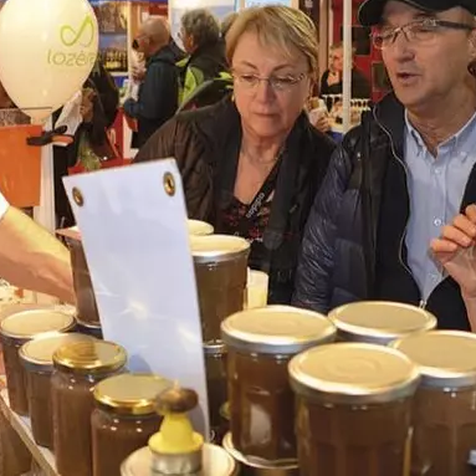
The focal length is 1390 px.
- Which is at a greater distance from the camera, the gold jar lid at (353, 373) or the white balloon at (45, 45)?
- Probably the white balloon.
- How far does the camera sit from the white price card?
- Somewhere near 1.26 m.
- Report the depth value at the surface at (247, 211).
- Estimated at 2.28 m.
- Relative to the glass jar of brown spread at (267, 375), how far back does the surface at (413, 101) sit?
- About 0.91 m.
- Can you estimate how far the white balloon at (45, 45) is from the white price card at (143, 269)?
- About 1.42 m apart.
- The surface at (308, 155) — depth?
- The camera is 2.31 m from the surface at (308, 155).
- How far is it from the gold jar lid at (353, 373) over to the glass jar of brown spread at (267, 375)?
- Straight line: 0.09 m.
